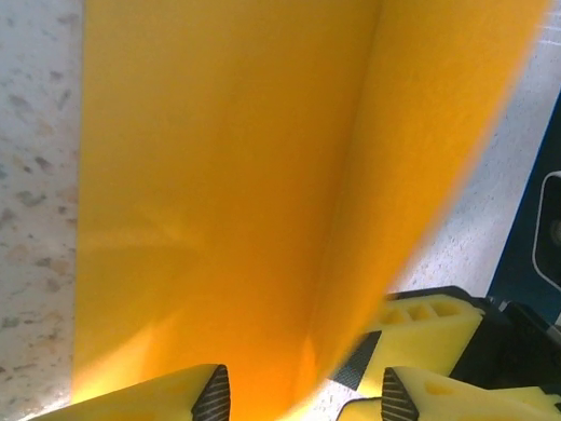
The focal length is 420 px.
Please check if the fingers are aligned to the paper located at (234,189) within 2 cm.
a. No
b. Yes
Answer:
a
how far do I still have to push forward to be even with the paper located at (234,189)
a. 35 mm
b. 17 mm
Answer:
a
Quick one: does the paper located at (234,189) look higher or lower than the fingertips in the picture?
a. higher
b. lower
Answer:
a
